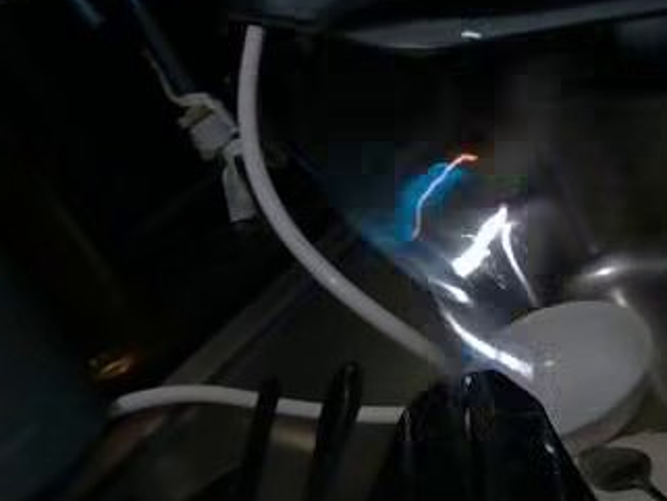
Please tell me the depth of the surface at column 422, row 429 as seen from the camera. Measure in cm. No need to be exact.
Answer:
9cm.
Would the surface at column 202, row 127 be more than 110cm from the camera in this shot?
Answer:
No.
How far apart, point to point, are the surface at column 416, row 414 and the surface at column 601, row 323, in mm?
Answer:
542mm.
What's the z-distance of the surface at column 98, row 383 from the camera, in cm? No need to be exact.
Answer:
54cm.
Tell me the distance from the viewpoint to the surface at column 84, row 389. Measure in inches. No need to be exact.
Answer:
20in.
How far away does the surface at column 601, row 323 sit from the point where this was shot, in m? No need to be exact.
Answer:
0.61m.
